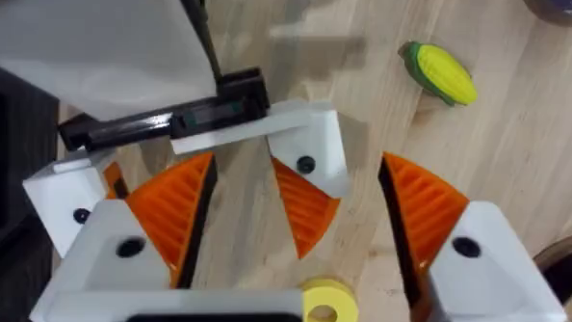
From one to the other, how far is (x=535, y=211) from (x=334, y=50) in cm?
31.1

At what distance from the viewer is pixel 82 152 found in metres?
0.201

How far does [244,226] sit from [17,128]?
1.170 m

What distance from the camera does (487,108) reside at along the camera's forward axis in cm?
37.9

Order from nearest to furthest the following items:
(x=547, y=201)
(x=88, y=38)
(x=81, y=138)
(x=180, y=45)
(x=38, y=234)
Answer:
1. (x=88, y=38)
2. (x=180, y=45)
3. (x=81, y=138)
4. (x=38, y=234)
5. (x=547, y=201)

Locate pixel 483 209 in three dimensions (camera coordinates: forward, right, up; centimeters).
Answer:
(16.9, 9.5, -2.3)

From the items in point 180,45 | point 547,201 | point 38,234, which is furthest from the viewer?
point 547,201

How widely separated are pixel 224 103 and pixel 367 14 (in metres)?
0.237

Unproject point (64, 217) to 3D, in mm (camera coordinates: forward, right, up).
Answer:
(199, -124, -32)

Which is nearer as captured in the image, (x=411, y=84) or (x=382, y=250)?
(x=411, y=84)

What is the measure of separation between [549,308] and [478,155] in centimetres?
31.8

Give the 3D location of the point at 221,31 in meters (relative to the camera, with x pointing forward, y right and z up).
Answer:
(0.340, -0.063, 0.125)

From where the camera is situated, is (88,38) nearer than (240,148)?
Yes

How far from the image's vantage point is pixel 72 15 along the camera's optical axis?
0.100m

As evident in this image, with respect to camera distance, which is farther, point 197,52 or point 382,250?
point 382,250

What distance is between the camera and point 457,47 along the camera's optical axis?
0.358 meters

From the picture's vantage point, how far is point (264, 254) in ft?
1.363

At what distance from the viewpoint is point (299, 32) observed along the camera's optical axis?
34.4cm

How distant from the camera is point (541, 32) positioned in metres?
0.358

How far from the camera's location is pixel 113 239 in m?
0.157

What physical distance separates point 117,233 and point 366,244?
31.8cm

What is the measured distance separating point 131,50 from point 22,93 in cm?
132.1

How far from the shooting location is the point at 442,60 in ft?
1.087
